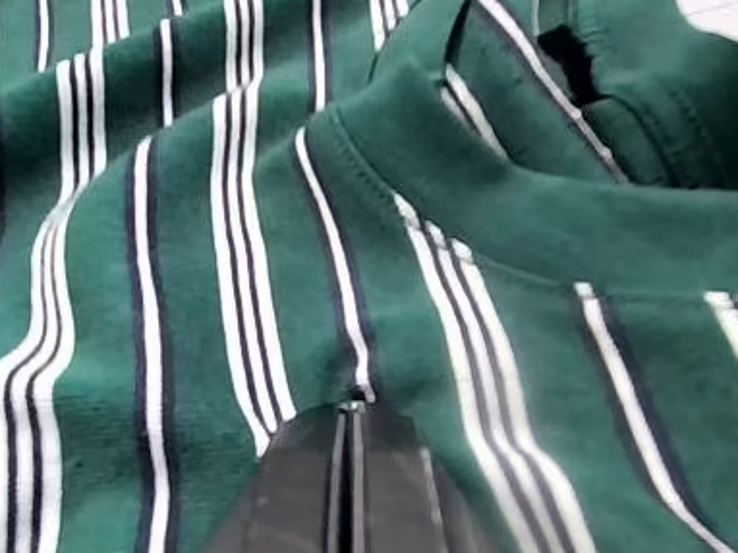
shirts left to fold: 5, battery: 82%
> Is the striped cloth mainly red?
No, it's mainly green.
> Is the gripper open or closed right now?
The gripper looks closed, with its tips together.
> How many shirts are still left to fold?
5 shirts
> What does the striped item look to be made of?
It looks like soft knitted fabric, maybe cotton.
> I'd like to know the distance between the spot at pixel (290, 45) and the collar seen at (626, 225). I need it in metres.
0.084 m.
> Is the spot at pixel (615, 188) or the spot at pixel (290, 45) the nearer one?
The spot at pixel (615, 188).
